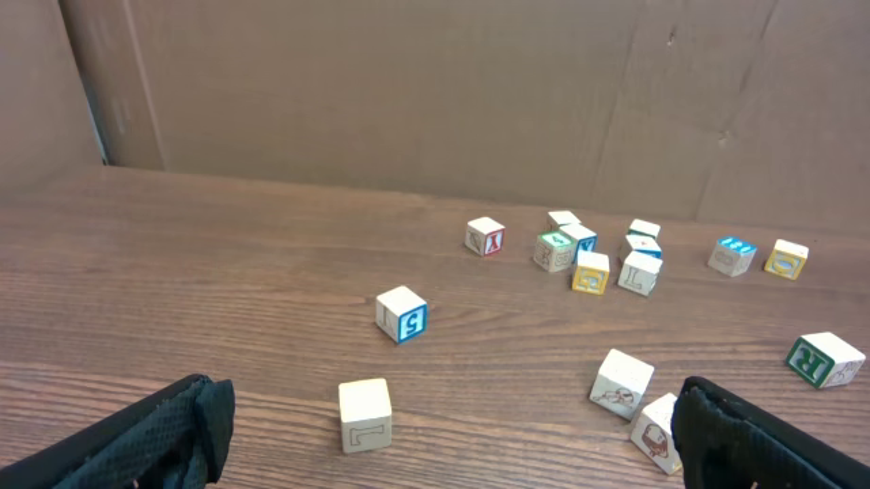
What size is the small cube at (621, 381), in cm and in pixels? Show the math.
Physical size ≈ 4.0 cm
Endpoints: (609, 409), (633, 357)
Size in pixels = √((633 - 609)² + (409 - 357)²) = 57 px
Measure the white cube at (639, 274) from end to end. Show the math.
Physical size ≈ 3.8 cm
Endpoints: (634, 290), (646, 254)
Size in pixels = √((646 - 634)² + (290 - 254)²) = 38 px
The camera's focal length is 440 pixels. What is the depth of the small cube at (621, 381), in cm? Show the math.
Depth = focal length · physical size / size in pixels = 440 · 4.0 / 57 = 30.9 cm
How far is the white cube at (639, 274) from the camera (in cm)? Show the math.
Depth = focal length · physical size / size in pixels = 440 · 3.8 / 38 = 44.0 cm
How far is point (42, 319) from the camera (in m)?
0.359
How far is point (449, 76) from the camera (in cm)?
56.8
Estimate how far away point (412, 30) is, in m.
0.548
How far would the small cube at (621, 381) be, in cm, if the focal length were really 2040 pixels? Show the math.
Depth = focal length · physical size / size in pixels = 2040 · 4.0 / 57 = 143.2 cm
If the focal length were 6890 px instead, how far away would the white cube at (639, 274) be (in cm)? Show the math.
Depth = focal length · physical size / size in pixels = 6890 · 3.8 / 38 = 689.0 cm
